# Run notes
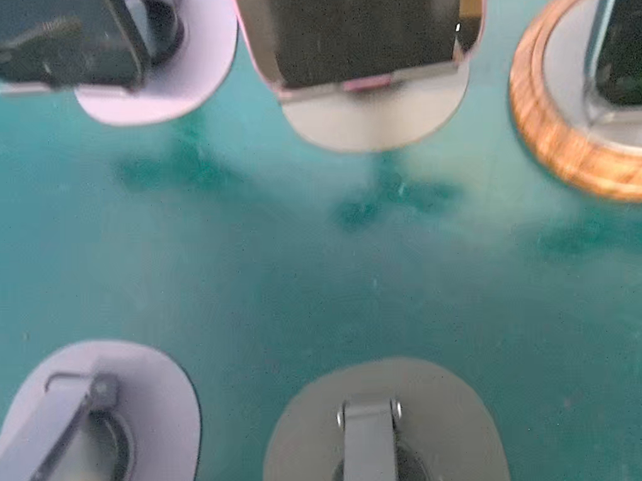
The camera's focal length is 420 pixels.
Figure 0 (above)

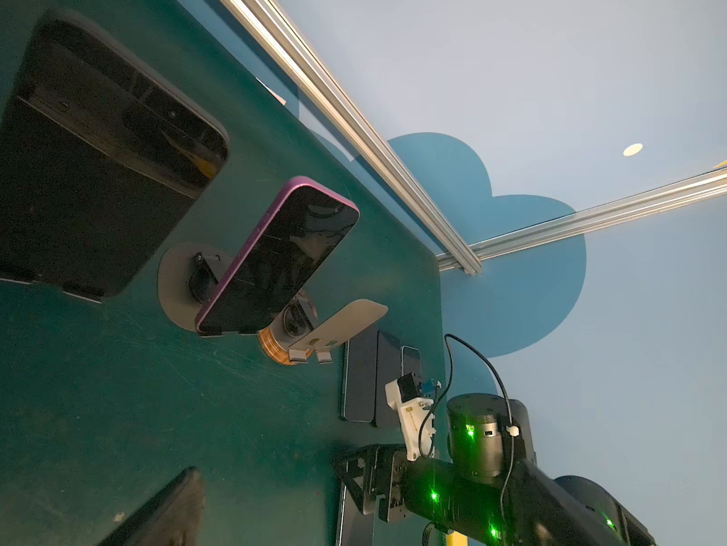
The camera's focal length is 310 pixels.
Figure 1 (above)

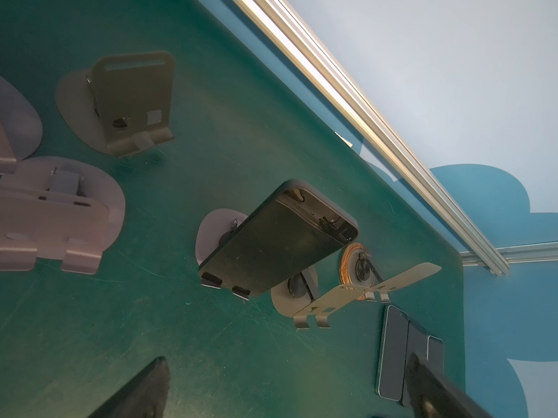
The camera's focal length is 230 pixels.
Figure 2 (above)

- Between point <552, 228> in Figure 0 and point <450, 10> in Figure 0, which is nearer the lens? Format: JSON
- {"value": "point <450, 10> in Figure 0"}
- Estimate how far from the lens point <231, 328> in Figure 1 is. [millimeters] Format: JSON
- {"value_mm": 255}
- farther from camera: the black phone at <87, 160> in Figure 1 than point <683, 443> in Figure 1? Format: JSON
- {"value": false}
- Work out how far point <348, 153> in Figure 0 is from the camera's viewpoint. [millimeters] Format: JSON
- {"value_mm": 182}
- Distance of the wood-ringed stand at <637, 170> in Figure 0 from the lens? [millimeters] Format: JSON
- {"value_mm": 133}
